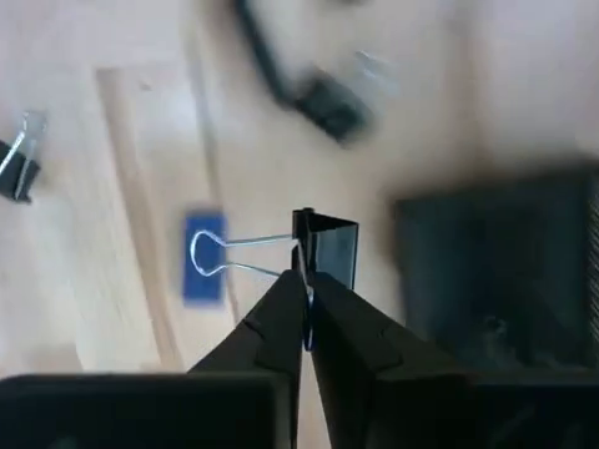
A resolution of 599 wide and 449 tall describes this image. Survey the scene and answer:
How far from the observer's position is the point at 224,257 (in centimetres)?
20.1

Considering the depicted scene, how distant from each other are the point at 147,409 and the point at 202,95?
0.165 meters

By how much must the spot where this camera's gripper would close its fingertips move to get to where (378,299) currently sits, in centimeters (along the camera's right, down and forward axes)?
(3.8, 2.1, 10.8)

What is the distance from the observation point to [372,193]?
0.200 metres

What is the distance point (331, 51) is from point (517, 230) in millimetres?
123

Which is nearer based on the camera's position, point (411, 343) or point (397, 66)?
point (411, 343)

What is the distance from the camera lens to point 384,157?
196mm

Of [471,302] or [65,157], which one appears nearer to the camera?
[65,157]

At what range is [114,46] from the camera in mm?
170

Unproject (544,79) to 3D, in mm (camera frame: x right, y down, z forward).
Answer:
(113, -67, 193)

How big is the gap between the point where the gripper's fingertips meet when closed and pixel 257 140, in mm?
99

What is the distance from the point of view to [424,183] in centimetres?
20.1

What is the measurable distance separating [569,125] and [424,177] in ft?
0.239

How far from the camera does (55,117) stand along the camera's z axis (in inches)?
6.90

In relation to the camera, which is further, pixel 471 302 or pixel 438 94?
pixel 471 302

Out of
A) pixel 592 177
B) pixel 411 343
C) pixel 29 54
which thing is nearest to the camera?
pixel 411 343

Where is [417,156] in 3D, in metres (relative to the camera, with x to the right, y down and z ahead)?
(0.056, -0.032, 0.197)

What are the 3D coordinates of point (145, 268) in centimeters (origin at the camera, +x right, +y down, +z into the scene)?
(-7.8, 2.2, 20.0)

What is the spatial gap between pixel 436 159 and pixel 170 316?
155mm

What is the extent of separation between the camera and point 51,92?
172 millimetres

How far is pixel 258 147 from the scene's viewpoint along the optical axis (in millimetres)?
188

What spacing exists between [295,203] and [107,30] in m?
0.112

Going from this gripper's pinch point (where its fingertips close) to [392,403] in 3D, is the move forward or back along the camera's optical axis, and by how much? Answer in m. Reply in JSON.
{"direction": "back", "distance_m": 0.054}

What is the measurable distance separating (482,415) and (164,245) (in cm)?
18.0

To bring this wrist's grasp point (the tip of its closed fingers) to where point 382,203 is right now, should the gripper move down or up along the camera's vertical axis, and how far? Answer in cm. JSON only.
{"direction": "up", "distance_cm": 2.8}

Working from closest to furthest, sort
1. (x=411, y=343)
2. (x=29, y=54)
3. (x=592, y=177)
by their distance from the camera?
(x=411, y=343), (x=29, y=54), (x=592, y=177)

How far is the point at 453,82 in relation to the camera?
18.9cm
